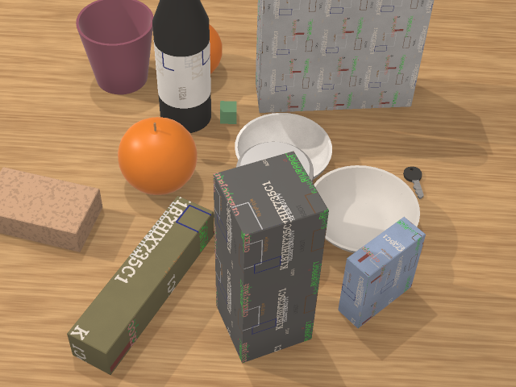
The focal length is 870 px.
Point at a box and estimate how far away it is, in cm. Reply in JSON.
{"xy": [141, 285], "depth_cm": 82.2}
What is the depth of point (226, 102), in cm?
101.5
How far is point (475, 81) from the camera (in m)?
1.078
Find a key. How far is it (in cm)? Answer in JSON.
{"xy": [414, 179], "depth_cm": 96.6}
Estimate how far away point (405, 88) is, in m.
1.021
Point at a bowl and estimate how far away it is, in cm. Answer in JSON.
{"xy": [364, 204], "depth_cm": 94.0}
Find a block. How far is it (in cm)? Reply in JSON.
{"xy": [228, 112], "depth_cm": 100.6}
